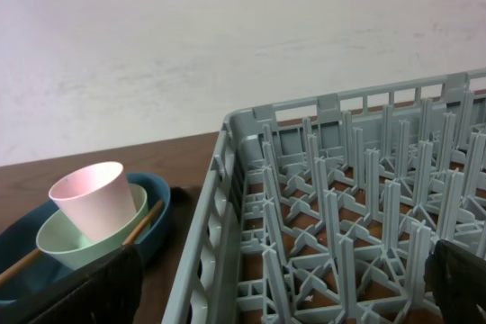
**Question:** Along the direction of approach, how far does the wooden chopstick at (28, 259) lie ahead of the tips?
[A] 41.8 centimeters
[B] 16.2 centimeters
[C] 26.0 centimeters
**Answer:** [B]

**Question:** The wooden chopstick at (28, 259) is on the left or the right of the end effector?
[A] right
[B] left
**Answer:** [B]

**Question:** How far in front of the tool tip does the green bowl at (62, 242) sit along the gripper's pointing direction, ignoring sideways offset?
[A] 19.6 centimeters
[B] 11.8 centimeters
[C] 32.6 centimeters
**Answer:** [A]

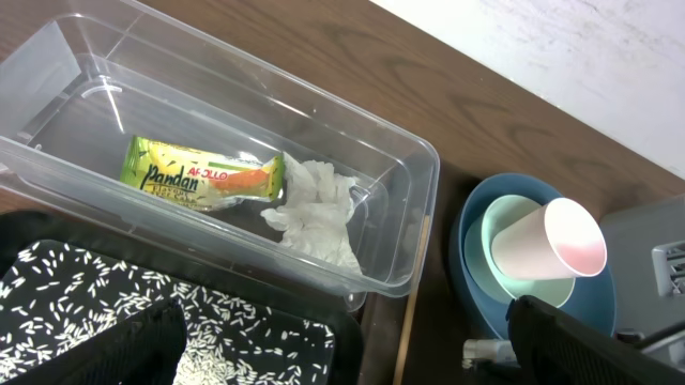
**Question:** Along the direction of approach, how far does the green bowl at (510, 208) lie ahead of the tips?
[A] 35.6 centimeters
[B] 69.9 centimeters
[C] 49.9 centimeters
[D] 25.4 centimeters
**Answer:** [D]

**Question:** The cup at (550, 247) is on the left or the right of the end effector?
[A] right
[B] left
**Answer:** [A]

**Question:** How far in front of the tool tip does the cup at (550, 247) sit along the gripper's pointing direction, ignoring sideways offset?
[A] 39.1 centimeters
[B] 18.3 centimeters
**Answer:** [B]

